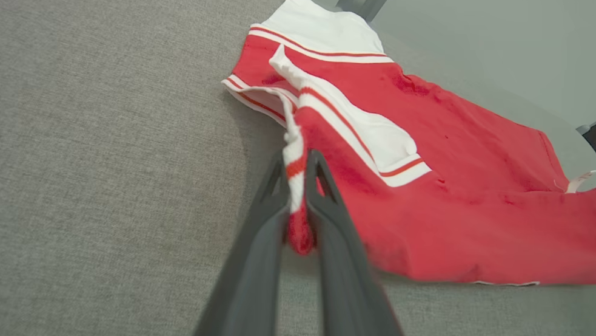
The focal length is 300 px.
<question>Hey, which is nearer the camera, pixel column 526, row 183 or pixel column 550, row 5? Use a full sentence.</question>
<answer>Depth-wise, of pixel column 526, row 183 and pixel column 550, row 5, the nearer is pixel column 526, row 183.</answer>
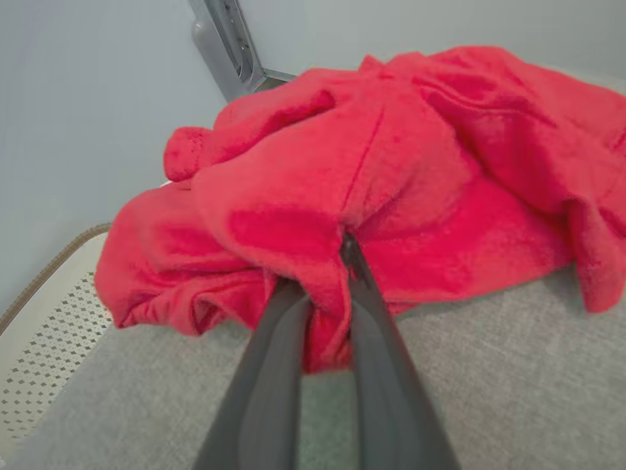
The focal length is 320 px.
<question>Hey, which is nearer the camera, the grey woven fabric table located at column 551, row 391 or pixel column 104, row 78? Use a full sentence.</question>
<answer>Depth-wise, of the grey woven fabric table located at column 551, row 391 and pixel column 104, row 78, the nearer is the grey woven fabric table located at column 551, row 391.</answer>
